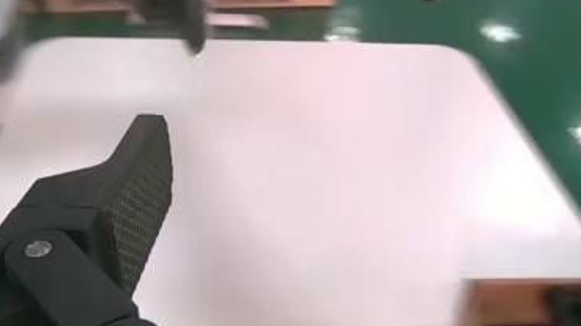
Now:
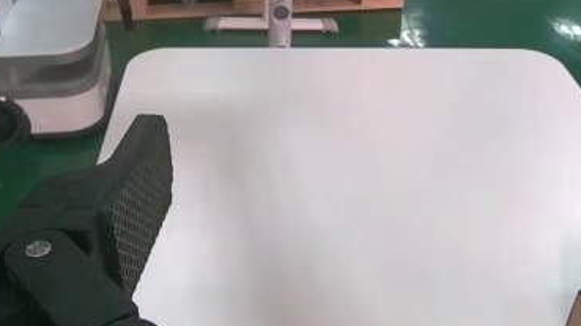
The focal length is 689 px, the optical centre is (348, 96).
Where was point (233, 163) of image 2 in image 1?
hidden
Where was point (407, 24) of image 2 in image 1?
[337, 22]
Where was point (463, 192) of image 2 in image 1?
[367, 184]
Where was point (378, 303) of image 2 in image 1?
[273, 296]
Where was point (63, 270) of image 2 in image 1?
on the gripper
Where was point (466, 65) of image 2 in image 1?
[378, 58]
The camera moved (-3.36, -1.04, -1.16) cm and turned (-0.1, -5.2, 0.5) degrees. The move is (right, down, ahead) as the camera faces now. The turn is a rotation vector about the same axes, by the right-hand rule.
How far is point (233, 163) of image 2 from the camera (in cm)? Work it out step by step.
Match in image 1: hidden, so can't triangulate
Depth: about 71.6 cm
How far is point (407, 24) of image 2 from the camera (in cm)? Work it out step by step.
Match in image 1: (337, 22)
Lens distortion: small
Corrected for the turn = (337, 22) rotated by (0.1, 5.2, -0.5) degrees = (399, 20)
Parallax in x = 399 - 407 = -8 px, too small to triangulate
Depth: about 260.6 cm
